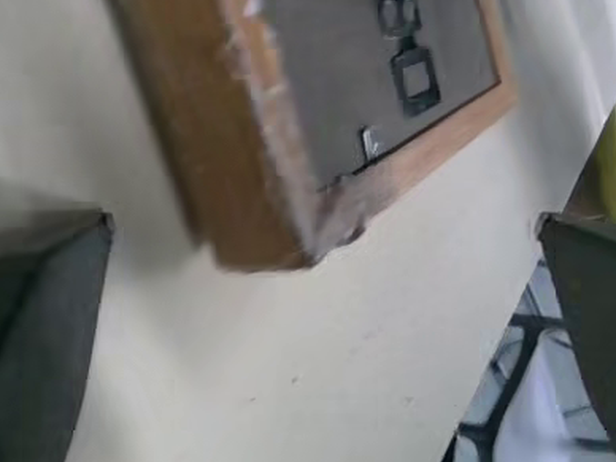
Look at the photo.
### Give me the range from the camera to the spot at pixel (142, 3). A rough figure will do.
0.10m.

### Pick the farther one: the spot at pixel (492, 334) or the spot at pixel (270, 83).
The spot at pixel (492, 334).

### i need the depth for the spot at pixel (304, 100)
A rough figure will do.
0.11m.

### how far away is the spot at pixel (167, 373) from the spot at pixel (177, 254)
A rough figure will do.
0.02m.

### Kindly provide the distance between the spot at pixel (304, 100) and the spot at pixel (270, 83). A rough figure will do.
0.01m.

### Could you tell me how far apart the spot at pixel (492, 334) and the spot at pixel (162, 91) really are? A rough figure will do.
0.15m.

